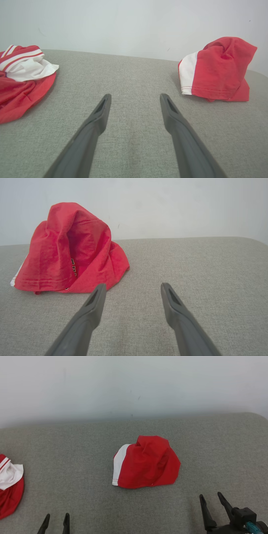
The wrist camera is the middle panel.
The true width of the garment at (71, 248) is 0.157 m.
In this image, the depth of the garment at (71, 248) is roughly 0.217 m.
